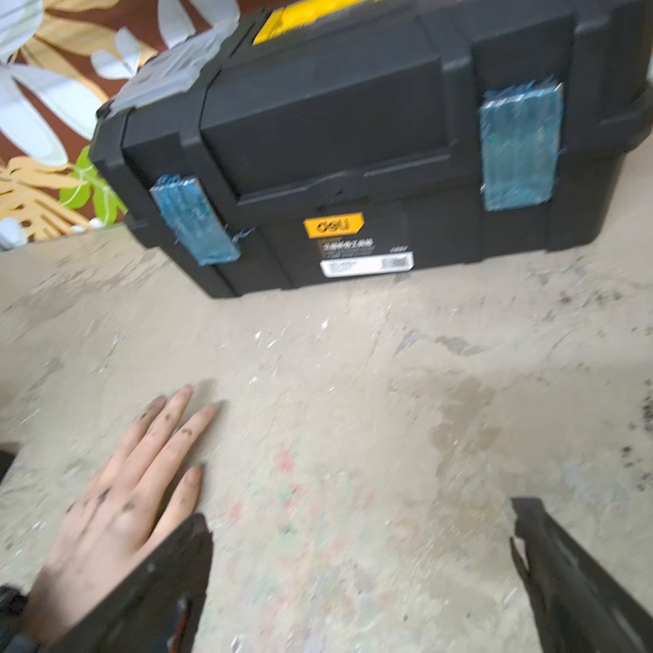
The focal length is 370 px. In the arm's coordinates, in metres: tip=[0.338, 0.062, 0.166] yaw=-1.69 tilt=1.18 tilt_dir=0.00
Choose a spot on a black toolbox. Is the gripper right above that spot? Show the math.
Black toolbox: pixel (319, 131)
Where the gripper would land: (443, 601)
Error right in the picture ≈ -0.034 m
Error up in the picture ≈ 0.234 m
Picture right, in the arm's axes = (cos(yaw), sin(yaw)) = (cos(-1.69), sin(-1.69)) = (-0.119, -0.993)
Picture up, in the arm's axes = (-sin(yaw), cos(yaw)) = (0.993, -0.119)
Move = error right × picture right + error up × picture up = -0.034 × (-0.119, -0.993) + 0.234 × (0.993, -0.119) = (0.236, 0.006) m
Target = tip + move = (0.338, 0.062) + (0.236, 0.006) = (0.574, 0.068) m
Length of the move = √(0.236² + 0.006²) = 0.236 m
Lined up (within 0.02 m)? 0.236 ≥ 0.02, so no
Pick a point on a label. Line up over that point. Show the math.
Label: pixel (378, 264)
Where the gripper would land: (443, 601)
Error right in the picture ≈ -0.025 m
Error up in the picture ≈ 0.240 m
Picture right, in the arm's axes = (cos(yaw), sin(yaw)) = (cos(-1.69), sin(-1.69)) = (-0.119, -0.993)
Picture up, in the arm's axes = (-sin(yaw), cos(yaw)) = (0.993, -0.119)
Move = error right × picture right + error up × picture up = -0.025 × (-0.119, -0.993) + 0.240 × (0.993, -0.119) = (0.241, -0.004) m
Target = tip + move = (0.338, 0.062) + (0.241, -0.004) = (0.579, 0.058) m
Length of the move = √(0.241² + (-0.004)²) = 0.241 m
Already lined up (within 0.02 m)? 0.241 ≥ 0.02, so no
